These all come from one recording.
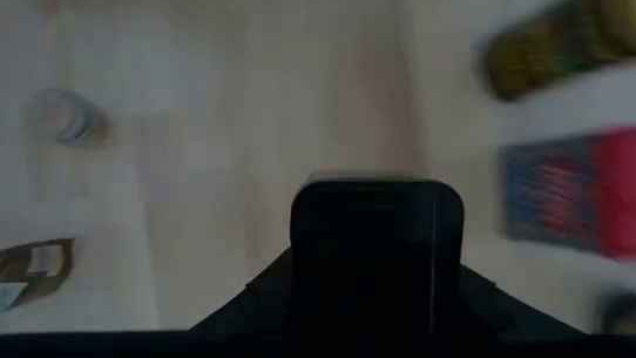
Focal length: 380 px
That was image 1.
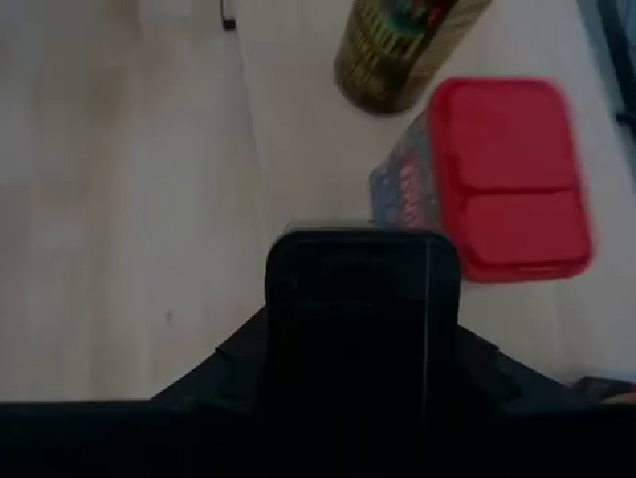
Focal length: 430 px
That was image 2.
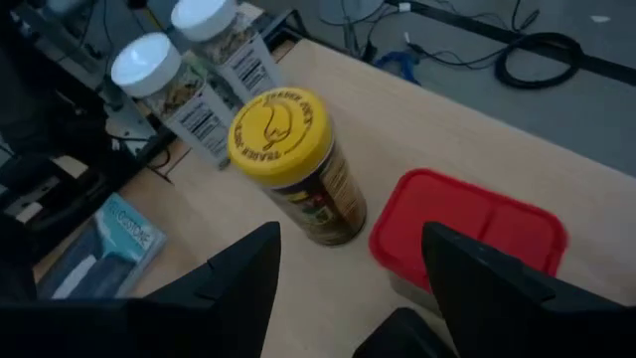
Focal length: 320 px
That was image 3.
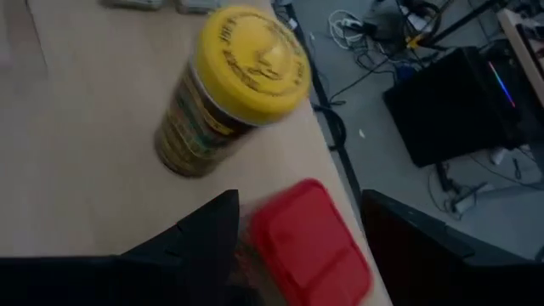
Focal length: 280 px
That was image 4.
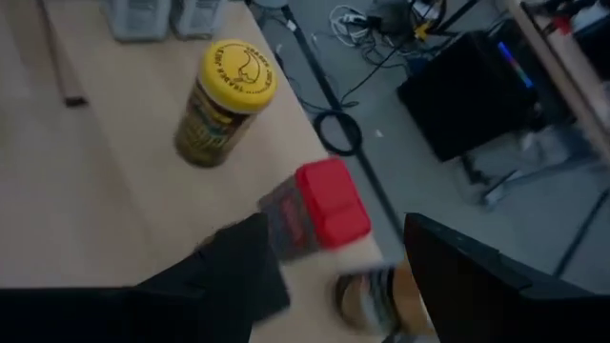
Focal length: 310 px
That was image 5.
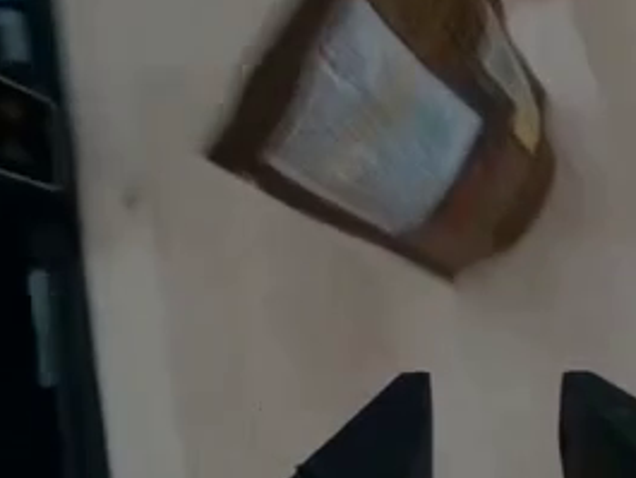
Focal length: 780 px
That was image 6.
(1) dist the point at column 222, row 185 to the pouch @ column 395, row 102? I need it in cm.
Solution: 14.2 cm.
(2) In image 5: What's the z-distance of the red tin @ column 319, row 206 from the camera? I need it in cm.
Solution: 21.9 cm.
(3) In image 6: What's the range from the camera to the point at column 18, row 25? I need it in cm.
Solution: 36.6 cm.
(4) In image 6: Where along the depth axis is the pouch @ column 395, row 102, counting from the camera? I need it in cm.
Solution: 16.9 cm.
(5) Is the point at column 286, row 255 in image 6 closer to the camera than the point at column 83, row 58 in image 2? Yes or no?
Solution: Yes.
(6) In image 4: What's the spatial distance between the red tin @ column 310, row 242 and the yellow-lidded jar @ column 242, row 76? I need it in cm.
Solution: 7.7 cm.
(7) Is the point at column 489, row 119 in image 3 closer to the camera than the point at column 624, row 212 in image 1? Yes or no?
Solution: No.
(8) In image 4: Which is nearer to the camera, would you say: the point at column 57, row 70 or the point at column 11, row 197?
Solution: The point at column 57, row 70.
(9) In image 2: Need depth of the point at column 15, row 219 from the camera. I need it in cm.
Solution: 32.2 cm.
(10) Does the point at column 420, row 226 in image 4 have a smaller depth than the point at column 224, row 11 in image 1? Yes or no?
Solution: Yes.
